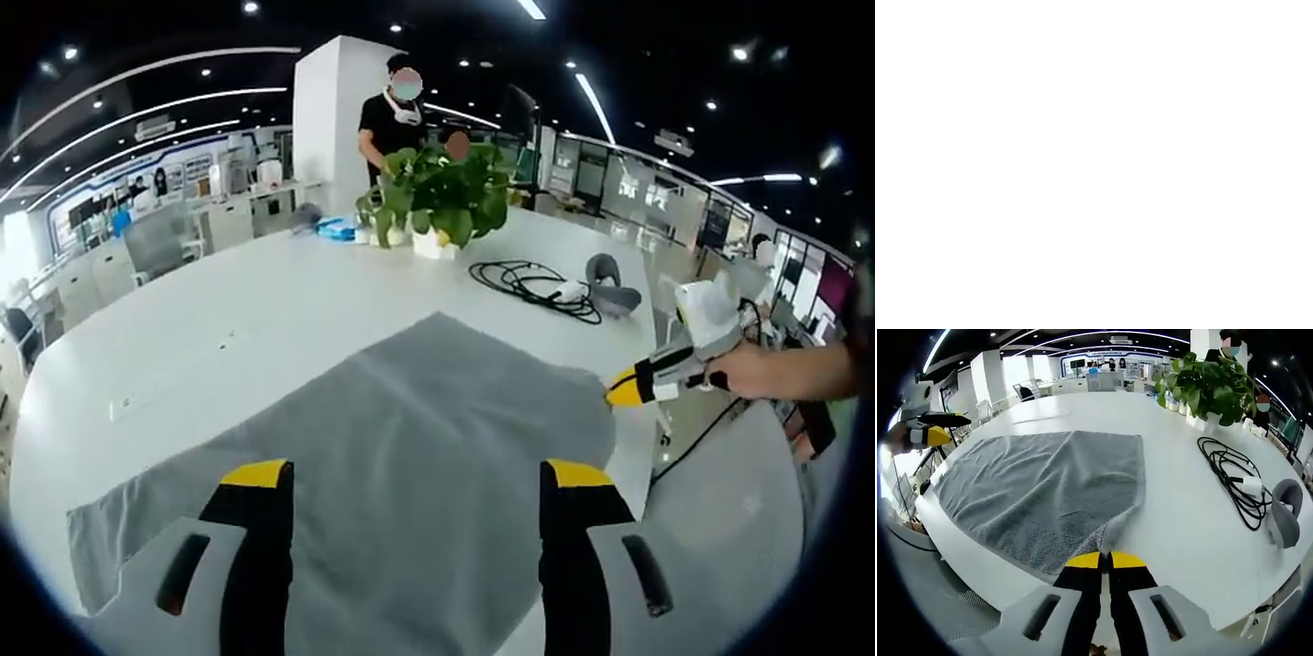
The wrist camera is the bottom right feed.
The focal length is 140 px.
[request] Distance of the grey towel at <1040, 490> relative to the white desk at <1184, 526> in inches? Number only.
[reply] 9
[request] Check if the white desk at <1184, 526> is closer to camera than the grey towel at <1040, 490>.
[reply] yes
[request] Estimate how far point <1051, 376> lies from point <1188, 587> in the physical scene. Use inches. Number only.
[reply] 278
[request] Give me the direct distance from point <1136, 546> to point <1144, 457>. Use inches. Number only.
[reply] 7
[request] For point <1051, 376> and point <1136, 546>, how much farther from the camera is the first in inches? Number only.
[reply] 173
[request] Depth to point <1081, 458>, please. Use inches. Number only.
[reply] 11
